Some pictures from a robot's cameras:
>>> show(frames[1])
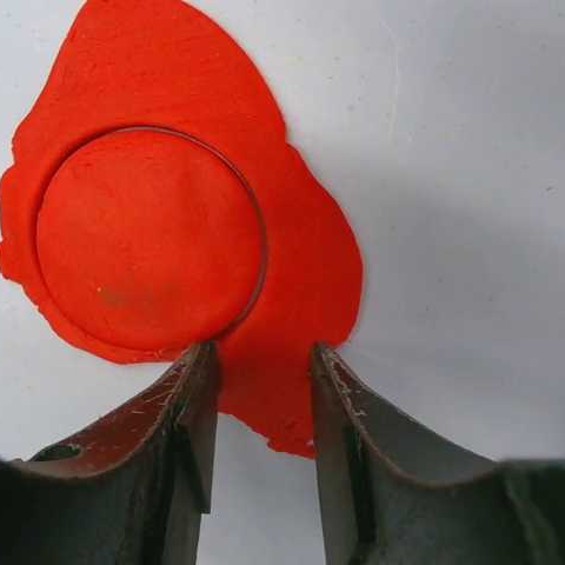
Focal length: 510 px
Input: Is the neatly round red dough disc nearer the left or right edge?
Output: left
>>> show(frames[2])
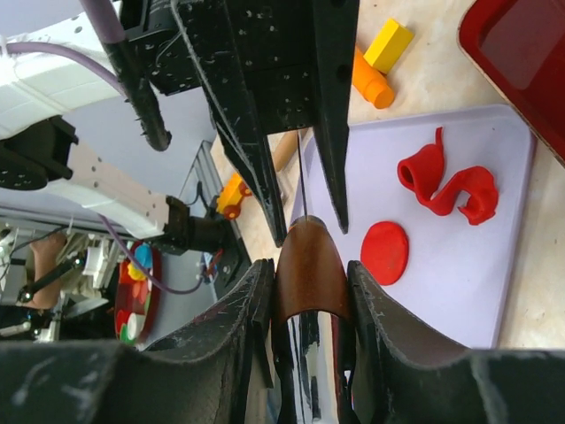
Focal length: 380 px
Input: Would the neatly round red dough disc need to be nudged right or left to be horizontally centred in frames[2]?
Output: left
